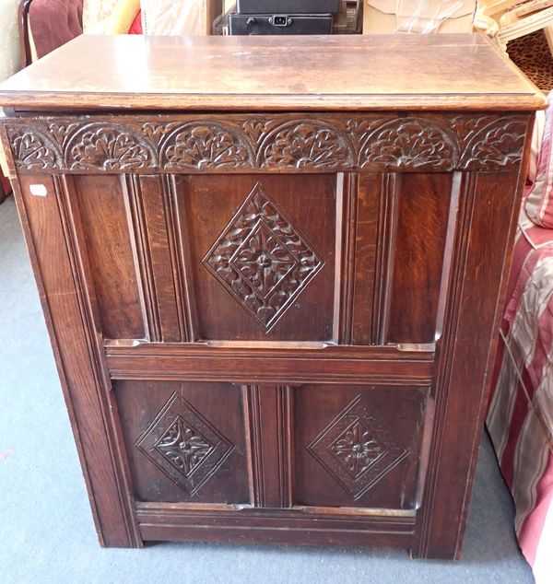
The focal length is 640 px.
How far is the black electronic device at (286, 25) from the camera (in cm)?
156.7
